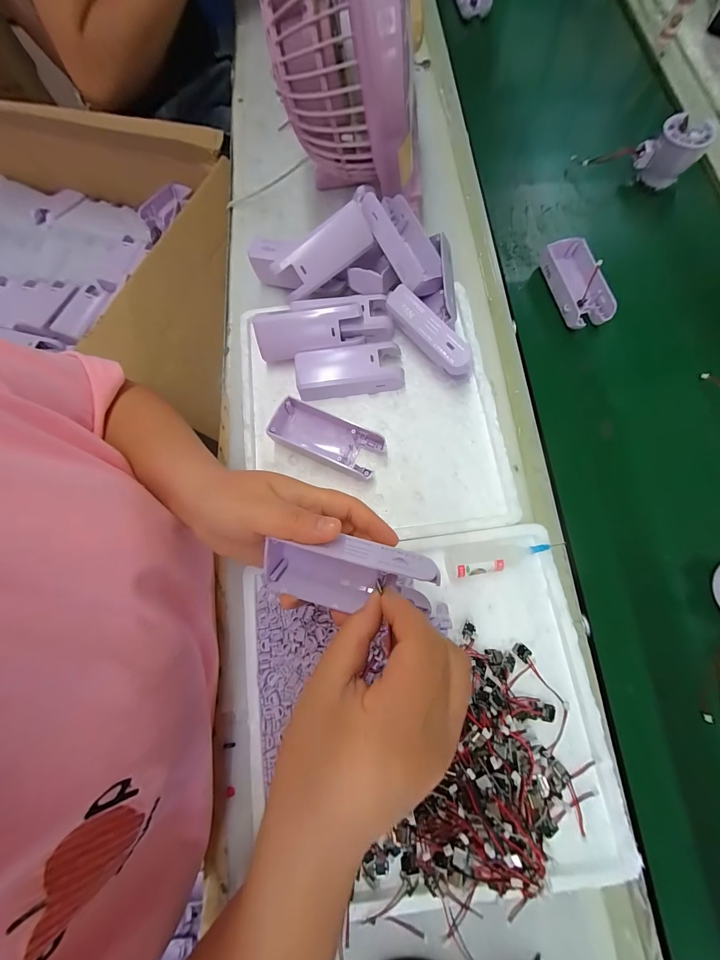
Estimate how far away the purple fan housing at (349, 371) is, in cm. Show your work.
Edges: (295, 377), (402, 365)
Actual span ≈ 11.1 cm
Apparent span = √((402 - 295)² + (377 - 365)²) = 108 px
Focal length ≈ 330 px
Depth = focal length × actual span / apparent span = 330 × 11.1 / 108 = 33.9 cm
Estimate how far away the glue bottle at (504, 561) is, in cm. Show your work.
Edges: (445, 566), (552, 546)
Actual span ≈ 9.4 cm
Apparent span = √((552 - 445)² + (566 - 546)²) = 109 px
Depth = focal length × actual span / apparent span = 330 × 9.4 / 109 = 28.5 cm
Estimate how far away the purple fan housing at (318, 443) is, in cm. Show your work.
Edges: (277, 408), (383, 455)
Actual span ≈ 11.3 cm
Apparent span = √((383 - 277)² + (455 - 408)²) = 116 px
Depth = focal length × actual span / apparent span = 330 × 11.3 / 116 = 32.1 cm
